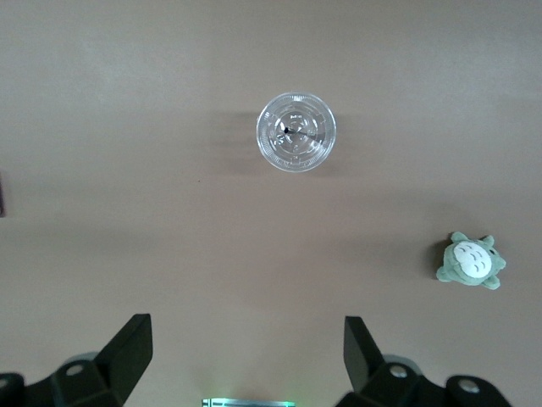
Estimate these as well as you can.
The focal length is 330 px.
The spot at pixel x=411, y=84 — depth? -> about 52.4 cm
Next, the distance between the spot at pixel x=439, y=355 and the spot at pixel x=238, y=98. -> about 62.8 cm
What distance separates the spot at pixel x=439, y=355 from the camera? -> about 65.4 cm
